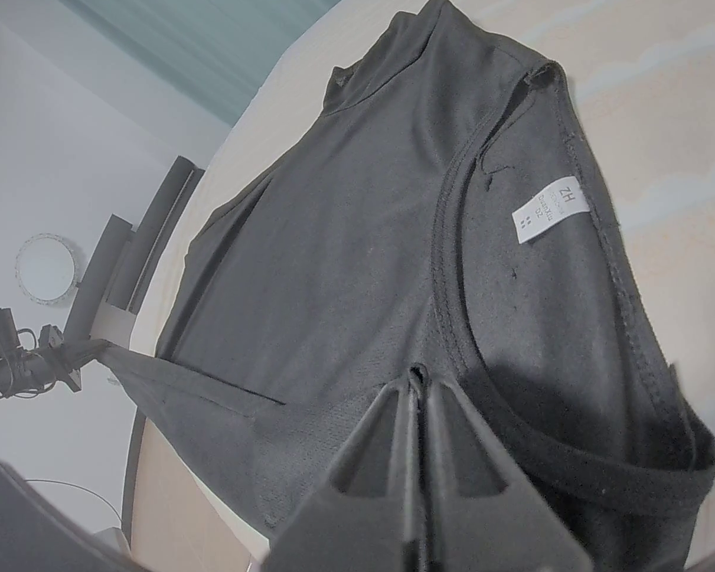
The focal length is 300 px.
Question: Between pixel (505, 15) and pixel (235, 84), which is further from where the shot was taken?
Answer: pixel (235, 84)

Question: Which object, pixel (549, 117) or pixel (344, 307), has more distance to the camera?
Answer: pixel (344, 307)

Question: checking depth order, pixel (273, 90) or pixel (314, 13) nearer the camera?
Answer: pixel (273, 90)

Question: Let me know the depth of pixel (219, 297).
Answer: 34.4 cm

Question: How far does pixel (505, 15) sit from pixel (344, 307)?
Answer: 25.5 cm

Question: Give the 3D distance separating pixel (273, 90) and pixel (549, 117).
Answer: 86.3 cm

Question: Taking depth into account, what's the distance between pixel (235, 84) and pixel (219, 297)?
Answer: 222.5 cm

